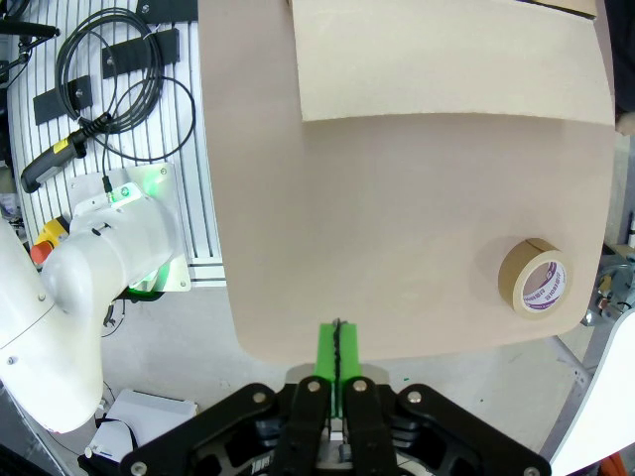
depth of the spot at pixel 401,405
About 104 millimetres.
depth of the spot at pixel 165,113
About 531 millimetres.
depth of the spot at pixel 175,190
About 571 millimetres.
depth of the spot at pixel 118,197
About 539 millimetres.
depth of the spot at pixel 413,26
About 268 millimetres.
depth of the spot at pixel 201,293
About 1503 millimetres.
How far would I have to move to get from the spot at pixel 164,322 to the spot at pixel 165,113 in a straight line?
About 1271 millimetres.
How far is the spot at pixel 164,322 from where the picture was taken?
About 1555 millimetres.
